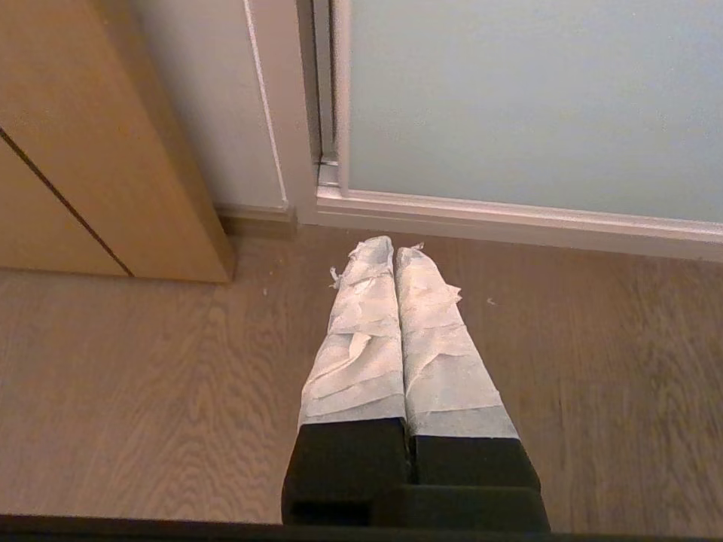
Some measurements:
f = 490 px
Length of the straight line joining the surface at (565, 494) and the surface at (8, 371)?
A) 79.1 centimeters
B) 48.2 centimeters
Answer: A
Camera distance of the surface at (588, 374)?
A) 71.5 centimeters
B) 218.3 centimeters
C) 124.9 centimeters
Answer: A
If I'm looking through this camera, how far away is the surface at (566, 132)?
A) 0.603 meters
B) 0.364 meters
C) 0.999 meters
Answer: A
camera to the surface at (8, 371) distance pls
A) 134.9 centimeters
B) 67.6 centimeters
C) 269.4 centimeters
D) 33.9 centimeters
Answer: B
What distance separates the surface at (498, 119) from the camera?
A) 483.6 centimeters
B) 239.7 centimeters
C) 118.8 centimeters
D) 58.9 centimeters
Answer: D
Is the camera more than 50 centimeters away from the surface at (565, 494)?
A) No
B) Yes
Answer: B
